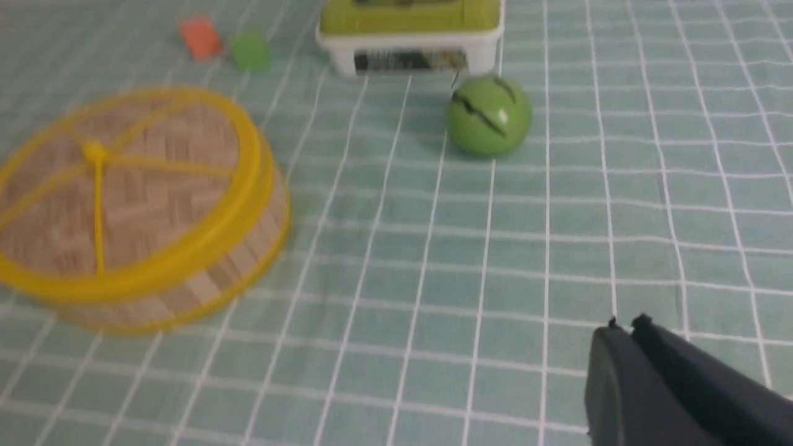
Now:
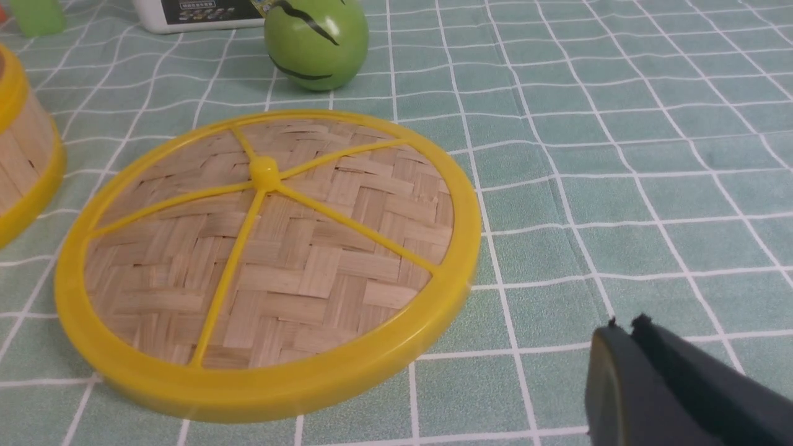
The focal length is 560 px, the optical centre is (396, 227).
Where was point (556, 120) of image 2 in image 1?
[692, 216]
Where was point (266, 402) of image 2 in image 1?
out of view
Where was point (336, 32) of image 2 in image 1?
[505, 120]
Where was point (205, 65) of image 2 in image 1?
[389, 120]
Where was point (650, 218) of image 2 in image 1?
[754, 335]
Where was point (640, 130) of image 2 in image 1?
[767, 238]
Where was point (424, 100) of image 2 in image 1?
[574, 177]
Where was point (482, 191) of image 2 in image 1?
[616, 287]
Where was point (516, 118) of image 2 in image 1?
[656, 208]
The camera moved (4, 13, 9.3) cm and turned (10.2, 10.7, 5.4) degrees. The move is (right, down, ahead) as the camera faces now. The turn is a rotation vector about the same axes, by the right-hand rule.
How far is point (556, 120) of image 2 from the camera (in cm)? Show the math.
Match in image 1: (692, 216)
Lens distortion: small
With the camera's turn undone = (692, 216) rotated by (-10.2, -10.7, -5.4) degrees = (573, 292)
Disparity in y = 292 − 120 = 172 px
Pixels from centre = 292 − 227 = 65 px
Depth = (focal length × move down − pixels from centre × move ahead) ÷ disparity = (560 × 13 − 65 × 9.3) ÷ 172 = (7280 − 604.5) ÷ 172 = 6675.5 ÷ 172 = 38.8 cm
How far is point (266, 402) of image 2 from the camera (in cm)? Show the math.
Match in image 1: out of view, so can't triangulate
Estimated depth ≈ 22.5 cm
